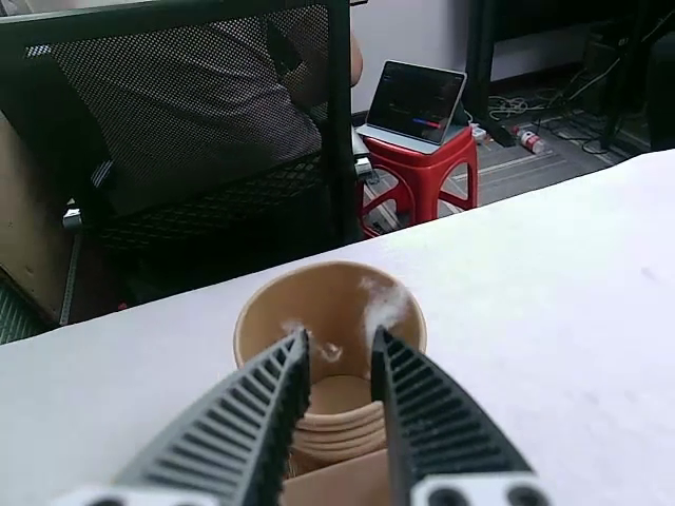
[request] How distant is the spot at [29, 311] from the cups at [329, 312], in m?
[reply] 0.833 meters
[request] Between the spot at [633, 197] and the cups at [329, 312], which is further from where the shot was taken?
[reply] The spot at [633, 197] is more distant.
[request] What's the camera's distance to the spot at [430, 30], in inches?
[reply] I'd say 81.2 inches.
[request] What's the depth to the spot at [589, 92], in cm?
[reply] The depth is 205.7 centimeters.
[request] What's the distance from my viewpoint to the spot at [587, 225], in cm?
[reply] Close to 48.5 centimeters.
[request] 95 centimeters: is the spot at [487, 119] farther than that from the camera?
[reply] Yes
